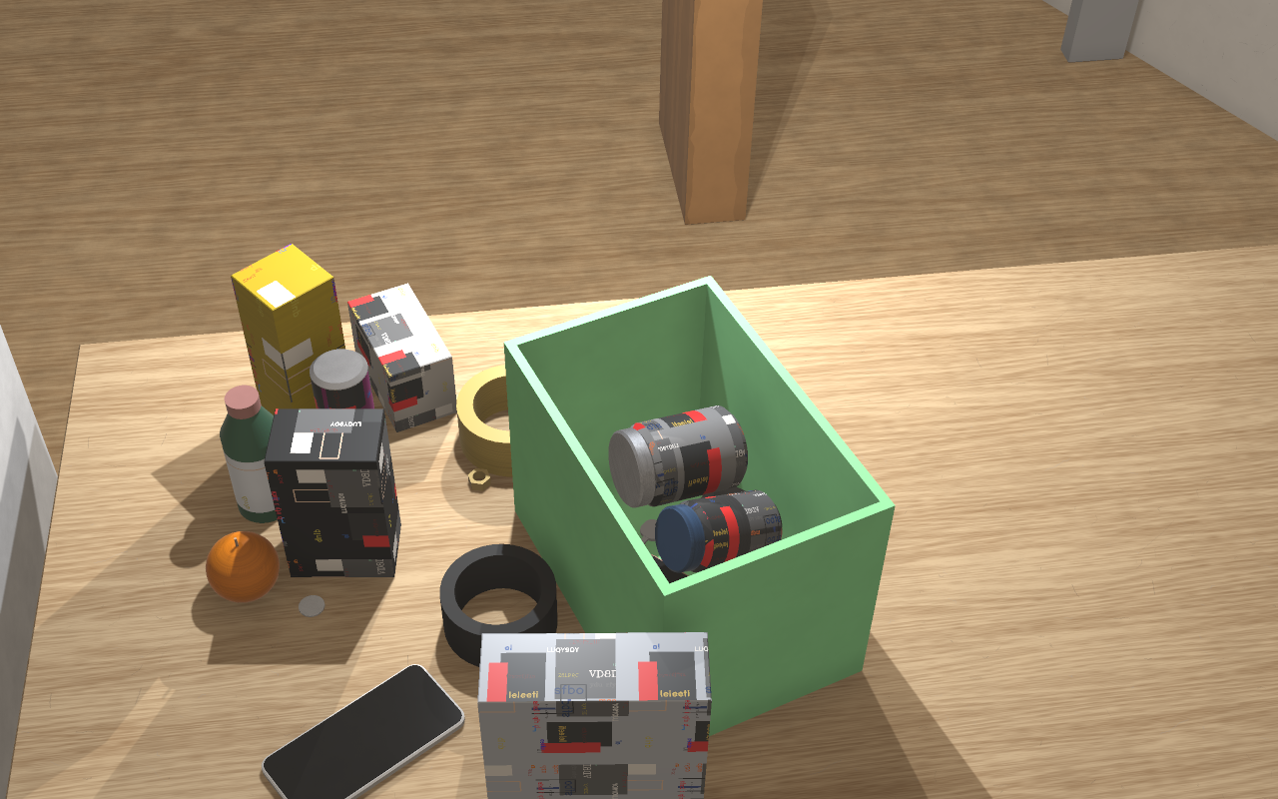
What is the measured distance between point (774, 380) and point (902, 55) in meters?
2.416

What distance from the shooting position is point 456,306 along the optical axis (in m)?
2.926

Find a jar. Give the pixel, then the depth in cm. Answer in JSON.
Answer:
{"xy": [678, 456], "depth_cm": 131.3}

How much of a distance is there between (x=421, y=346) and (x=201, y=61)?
7.322 ft

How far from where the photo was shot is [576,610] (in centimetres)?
138.2

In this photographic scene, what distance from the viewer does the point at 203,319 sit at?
2892 millimetres

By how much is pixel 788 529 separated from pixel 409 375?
1.308 ft

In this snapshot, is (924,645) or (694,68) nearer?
(924,645)

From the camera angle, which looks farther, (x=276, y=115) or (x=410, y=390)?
(x=276, y=115)

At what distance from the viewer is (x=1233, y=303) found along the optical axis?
66.95 inches

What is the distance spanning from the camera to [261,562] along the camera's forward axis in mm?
1365

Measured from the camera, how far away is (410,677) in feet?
4.372

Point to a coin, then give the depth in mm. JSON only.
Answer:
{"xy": [312, 605], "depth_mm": 1393}

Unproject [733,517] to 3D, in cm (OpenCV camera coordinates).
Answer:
(7.9, 9.9, 130.0)

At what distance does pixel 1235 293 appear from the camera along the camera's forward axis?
1.712 meters

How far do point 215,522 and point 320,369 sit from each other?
18.6 cm

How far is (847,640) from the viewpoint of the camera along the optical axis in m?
1.305

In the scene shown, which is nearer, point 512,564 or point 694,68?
point 512,564

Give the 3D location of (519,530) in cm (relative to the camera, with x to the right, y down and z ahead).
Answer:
(-11.2, 12.3, 146.0)
